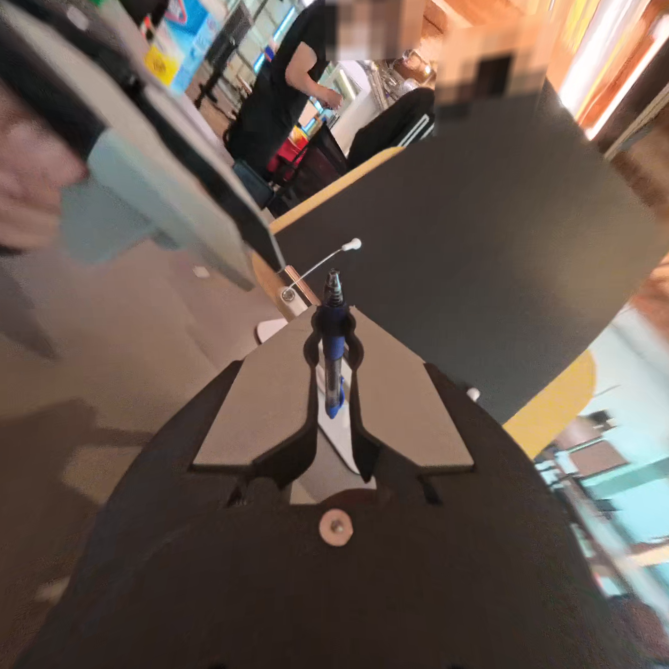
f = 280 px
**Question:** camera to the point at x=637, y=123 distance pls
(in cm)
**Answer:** 254.9

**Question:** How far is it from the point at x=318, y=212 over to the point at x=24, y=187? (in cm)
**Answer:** 21.2

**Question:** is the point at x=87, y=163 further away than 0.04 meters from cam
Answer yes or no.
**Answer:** yes

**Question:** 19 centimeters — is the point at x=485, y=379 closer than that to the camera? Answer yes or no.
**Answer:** no

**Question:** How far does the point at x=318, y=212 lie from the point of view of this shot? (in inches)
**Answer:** 11.3

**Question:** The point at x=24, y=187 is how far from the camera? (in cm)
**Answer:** 12.3

